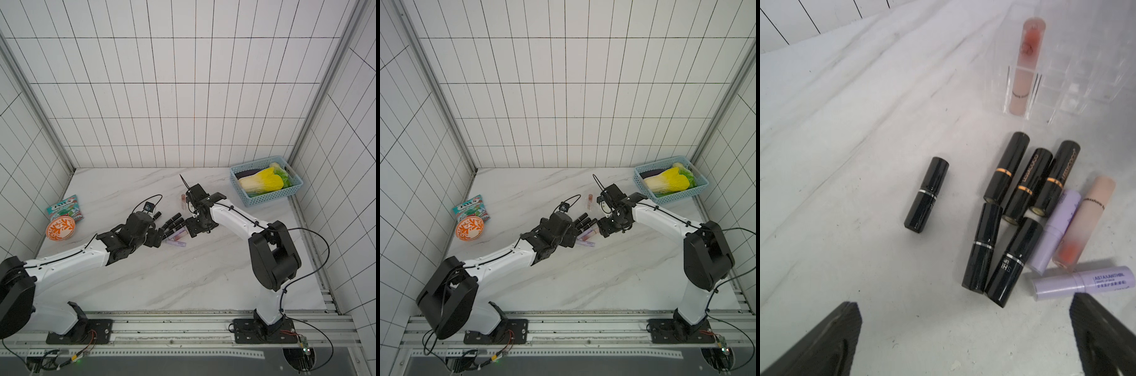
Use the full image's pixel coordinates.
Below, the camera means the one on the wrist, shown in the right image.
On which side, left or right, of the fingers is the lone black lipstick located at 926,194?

left

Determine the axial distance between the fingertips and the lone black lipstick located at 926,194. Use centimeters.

12.3

